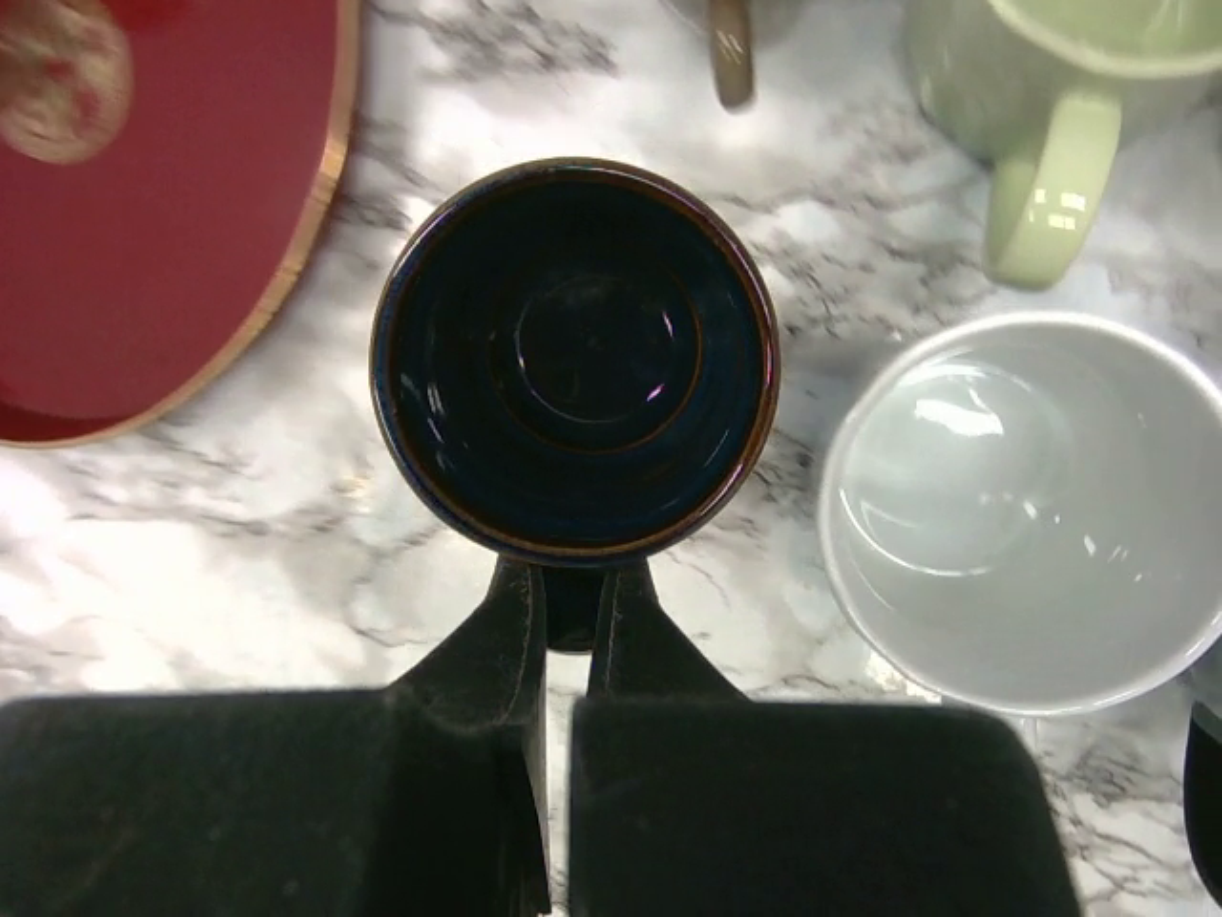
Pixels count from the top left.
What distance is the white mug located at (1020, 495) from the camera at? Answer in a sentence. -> The white mug located at (1020, 495) has a depth from the camera of 239mm.
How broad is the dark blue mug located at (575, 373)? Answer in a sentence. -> Side to side, the width of the dark blue mug located at (575, 373) is about 60mm.
